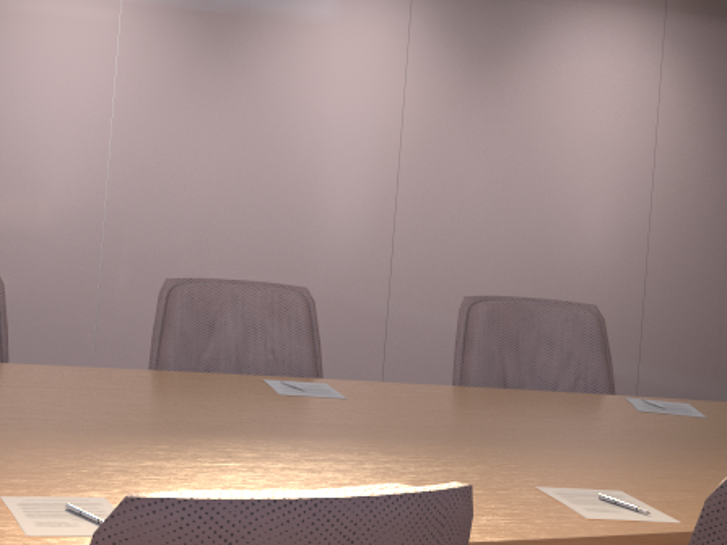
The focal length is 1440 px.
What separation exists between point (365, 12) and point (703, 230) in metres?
2.39

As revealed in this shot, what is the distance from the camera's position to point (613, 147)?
8100 millimetres

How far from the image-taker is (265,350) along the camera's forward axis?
4.34m

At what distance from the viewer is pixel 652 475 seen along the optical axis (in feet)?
9.80

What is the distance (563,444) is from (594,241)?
4.95 meters

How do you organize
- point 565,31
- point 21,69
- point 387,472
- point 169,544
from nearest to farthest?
point 169,544 → point 387,472 → point 21,69 → point 565,31

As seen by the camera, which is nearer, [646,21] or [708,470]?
[708,470]

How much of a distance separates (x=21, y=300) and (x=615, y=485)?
14.6ft

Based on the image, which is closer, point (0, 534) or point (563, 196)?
point (0, 534)

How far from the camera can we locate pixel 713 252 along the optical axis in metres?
8.43

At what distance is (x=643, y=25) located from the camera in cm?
811

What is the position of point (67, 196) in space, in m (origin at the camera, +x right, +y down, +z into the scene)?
(-1.41, -0.36, 6.81)

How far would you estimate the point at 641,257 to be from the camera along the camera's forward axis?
824 centimetres

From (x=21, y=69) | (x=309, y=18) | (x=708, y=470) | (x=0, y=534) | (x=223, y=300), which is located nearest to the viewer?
(x=0, y=534)

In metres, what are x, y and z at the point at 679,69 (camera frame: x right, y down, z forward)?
(1.74, -1.14, 8.23)

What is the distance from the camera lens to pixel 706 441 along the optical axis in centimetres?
349

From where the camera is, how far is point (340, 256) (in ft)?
24.5

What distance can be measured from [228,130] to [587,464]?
14.4ft

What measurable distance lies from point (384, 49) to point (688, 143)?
6.35 feet

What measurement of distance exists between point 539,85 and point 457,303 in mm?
1251

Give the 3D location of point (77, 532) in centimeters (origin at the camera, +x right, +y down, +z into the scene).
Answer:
(-41, 37, 207)

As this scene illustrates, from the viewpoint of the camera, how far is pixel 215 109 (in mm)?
7093

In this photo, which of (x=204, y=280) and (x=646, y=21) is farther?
(x=646, y=21)
